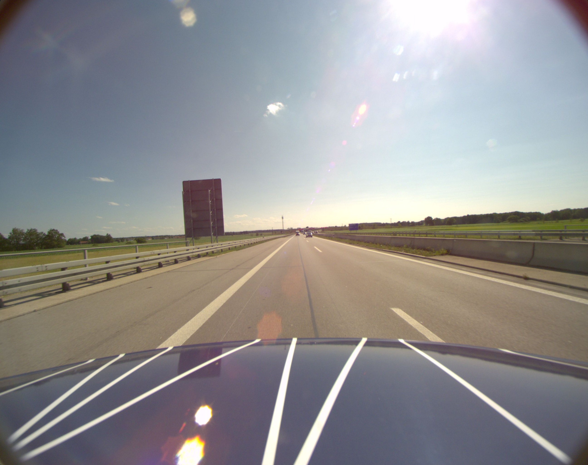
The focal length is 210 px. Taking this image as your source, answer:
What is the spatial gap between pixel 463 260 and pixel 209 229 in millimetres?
19670

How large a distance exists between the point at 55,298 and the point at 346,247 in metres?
18.6

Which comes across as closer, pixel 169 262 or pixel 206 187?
pixel 169 262

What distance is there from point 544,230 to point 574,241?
2.12 metres

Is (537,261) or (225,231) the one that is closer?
(537,261)

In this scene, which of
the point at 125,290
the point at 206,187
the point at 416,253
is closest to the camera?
the point at 125,290

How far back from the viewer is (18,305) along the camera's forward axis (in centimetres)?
510

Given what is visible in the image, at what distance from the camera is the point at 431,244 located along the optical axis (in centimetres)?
1221

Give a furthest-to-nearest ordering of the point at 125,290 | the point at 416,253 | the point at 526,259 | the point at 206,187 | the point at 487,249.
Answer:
the point at 206,187 > the point at 416,253 > the point at 487,249 > the point at 526,259 > the point at 125,290

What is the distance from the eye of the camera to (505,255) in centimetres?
782

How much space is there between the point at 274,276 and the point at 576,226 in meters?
24.6

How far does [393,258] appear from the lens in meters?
11.8

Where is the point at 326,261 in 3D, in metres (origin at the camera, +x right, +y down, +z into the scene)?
(1.70, 1.49, 11.31)

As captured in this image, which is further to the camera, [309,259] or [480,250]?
[309,259]

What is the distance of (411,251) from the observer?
13173 mm

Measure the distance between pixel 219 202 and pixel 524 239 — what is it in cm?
2881

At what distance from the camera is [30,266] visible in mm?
43201

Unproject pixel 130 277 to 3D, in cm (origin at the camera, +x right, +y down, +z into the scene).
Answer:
(-657, 170, 823)

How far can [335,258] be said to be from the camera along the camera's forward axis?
41.2 ft

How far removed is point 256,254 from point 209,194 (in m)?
8.58

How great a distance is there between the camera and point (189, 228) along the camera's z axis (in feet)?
66.6

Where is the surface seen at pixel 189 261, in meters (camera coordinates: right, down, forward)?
(-6.33, 1.60, 12.42)

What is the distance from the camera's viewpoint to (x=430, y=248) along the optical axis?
1208 centimetres
